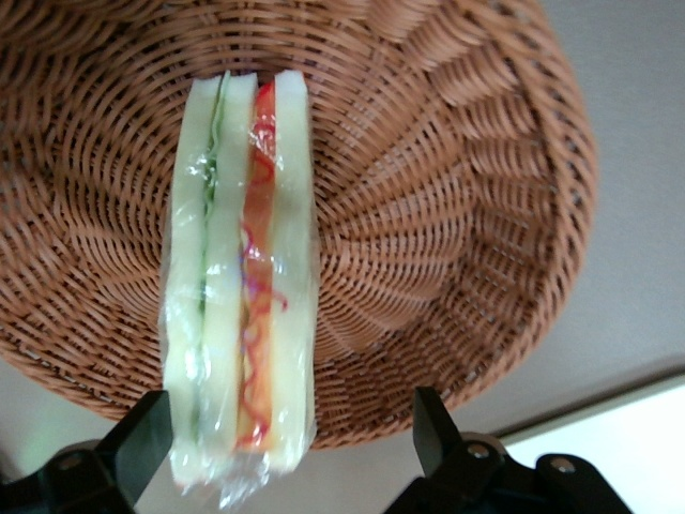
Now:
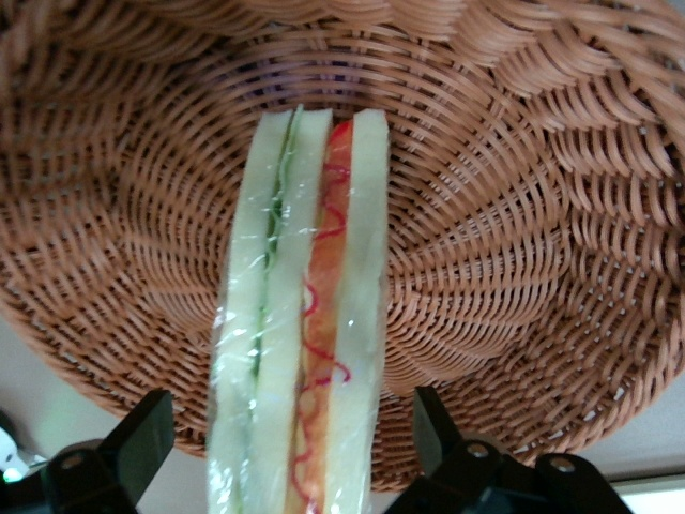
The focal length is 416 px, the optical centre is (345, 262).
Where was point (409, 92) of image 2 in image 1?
[298, 52]
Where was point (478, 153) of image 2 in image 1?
[372, 100]
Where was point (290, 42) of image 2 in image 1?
[184, 20]
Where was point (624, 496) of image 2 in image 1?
[587, 419]
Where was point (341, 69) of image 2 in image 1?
[234, 38]
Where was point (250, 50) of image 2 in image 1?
[151, 32]
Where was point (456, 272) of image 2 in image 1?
[377, 215]
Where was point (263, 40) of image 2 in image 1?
[160, 21]
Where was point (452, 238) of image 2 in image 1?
[365, 181]
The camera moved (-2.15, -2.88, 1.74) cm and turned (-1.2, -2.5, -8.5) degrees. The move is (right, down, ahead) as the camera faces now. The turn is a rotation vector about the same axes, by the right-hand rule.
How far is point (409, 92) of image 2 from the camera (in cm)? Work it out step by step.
Same point in image 1: (298, 52)
Lens distortion: small
With the camera's turn undone = (298, 52) rotated by (1.2, 2.5, 8.5) degrees = (348, 38)
Parallax in x = 348 − 409 = -61 px
Pixels from centre = 348 − 345 = 3 px
Depth = (focal length × move right − pixels from centre × move ahead) ÷ parallax = (416 × (-2.15) − 3 × 1.74) ÷ (-61) = (-894.4 − 5.22) ÷ (-61) = -899.62 ÷ (-61) = 14.7 cm
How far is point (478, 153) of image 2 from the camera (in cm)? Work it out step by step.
Same point in image 1: (372, 100)
Lens distortion: small
With the camera's turn undone = (372, 100) rotated by (1.2, 2.5, 8.5) degrees = (415, 96)
Parallax in x = 415 − 478 = -63 px
Pixels from centre = 415 − 345 = 70 px
Depth = (focal length × move right − pixels from centre × move ahead) ÷ parallax = (416 × (-2.15) − 70 × 1.74) ÷ (-63) = (-894.4 − 121.8) ÷ (-63) = -1016.2 ÷ (-63) = 16.1 cm
